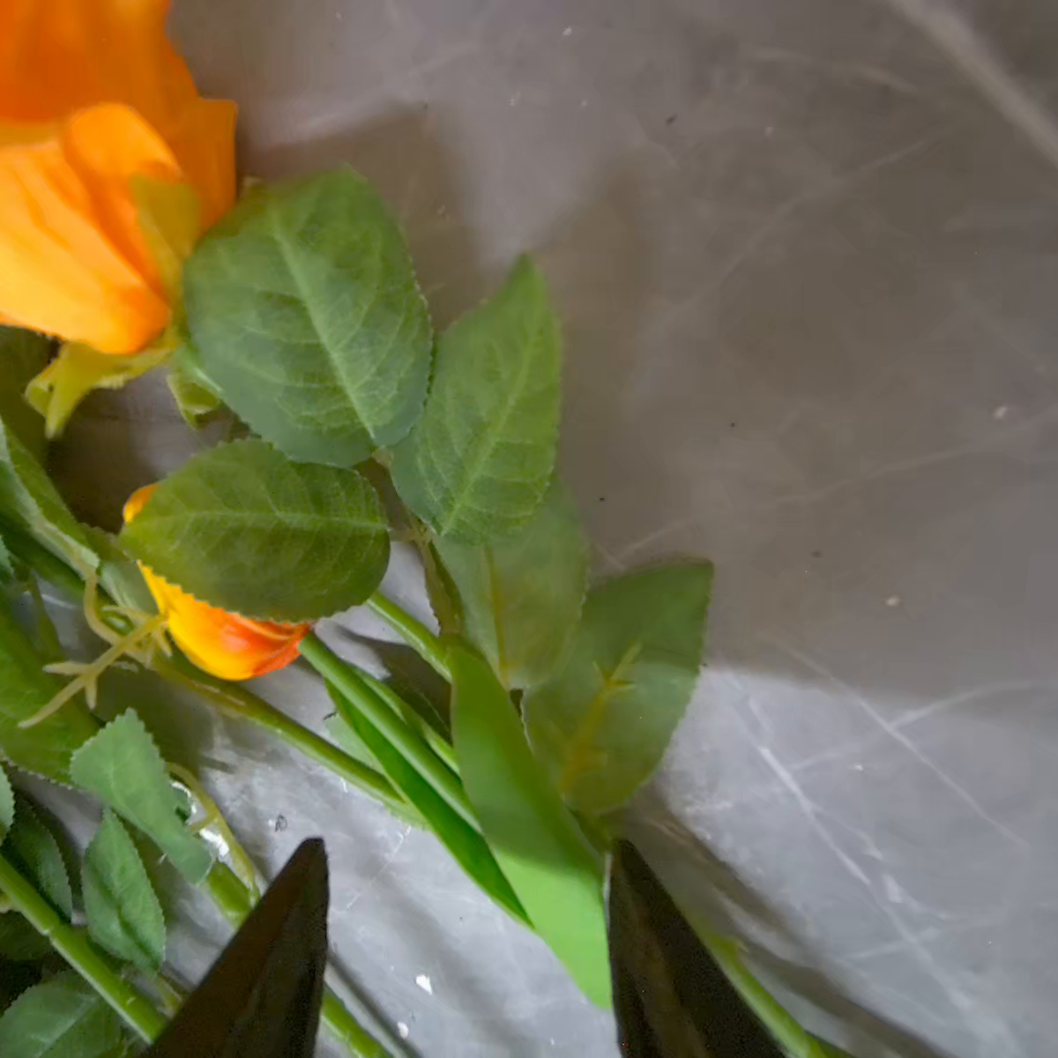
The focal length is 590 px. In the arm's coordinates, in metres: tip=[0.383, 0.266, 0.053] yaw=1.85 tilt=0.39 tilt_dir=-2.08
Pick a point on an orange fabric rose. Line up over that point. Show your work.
Orange fabric rose: at (2, 182)
Spot straight below the gripper: (490, 792)
Gap right in the picture ≈ -0.067 m
Gap up in the picture ≈ 0.097 m
Picture right, in the arm's axes = (cos(yaw), sin(yaw)) = (cos(1.85), sin(1.85)) = (-0.276, 0.961)
Picture up, in the arm's axes = (-sin(yaw), cos(yaw)) = (-0.961, -0.276)
Move = gap right × picture right + gap up × picture up = -0.067 × (-0.276, 0.961) + 0.097 × (-0.961, -0.276) = (-0.075, -0.091) m
Target = tip + move = (0.383, 0.266) + (-0.075, -0.091) = (0.308, 0.175) m
Distance to move = √((-0.075)² + (-0.091)²) = 0.118 m
Already lined up (within 0.02 m)? 0.118 ≥ 0.02, so no
